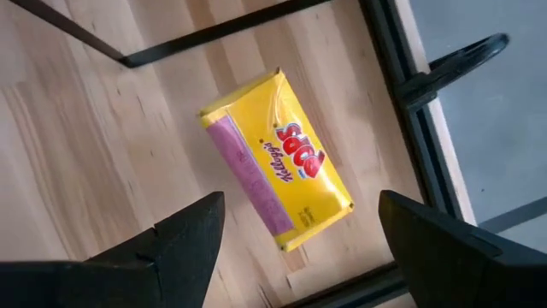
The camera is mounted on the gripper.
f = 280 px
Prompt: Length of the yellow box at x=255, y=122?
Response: 6.9 cm end to end.

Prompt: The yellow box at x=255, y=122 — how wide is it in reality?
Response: Something like 3.8 cm.

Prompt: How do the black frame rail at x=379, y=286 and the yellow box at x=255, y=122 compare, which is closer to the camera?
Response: The yellow box, by the look of it.

